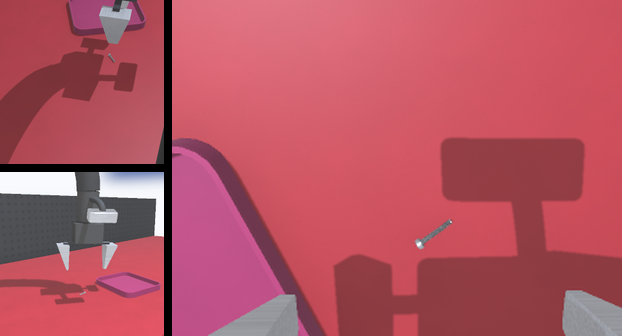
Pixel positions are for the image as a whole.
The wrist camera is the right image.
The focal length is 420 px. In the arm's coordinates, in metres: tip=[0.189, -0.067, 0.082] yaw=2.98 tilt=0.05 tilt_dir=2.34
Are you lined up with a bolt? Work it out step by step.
Bolt: at (433, 234)
Spot straight below the gripper: (414, 223)
Gap right in the picture ≈ 0.009 m
Gap up in the picture ≈ -0.005 m
Picture right, in the arm's axes = (cos(yaw), sin(yaw)) = (cos(2.98), sin(2.98)) = (-0.987, 0.161)
Picture up, in the arm's axes = (-sin(yaw), cos(yaw)) = (-0.161, -0.987)
Move = gap right × picture right + gap up × picture up = 0.009 × (-0.987, 0.161) + (-0.005) × (-0.161, -0.987) = (-0.008, 0.006) m
Goal = tip + move = (0.189, -0.067) + (-0.008, 0.006) = (0.181, -0.061) m
Distance to move = √((-0.008)² + 0.006²) = 0.010 m
Lined up (within 0.02 m)? 0.010 < 0.02, so yes
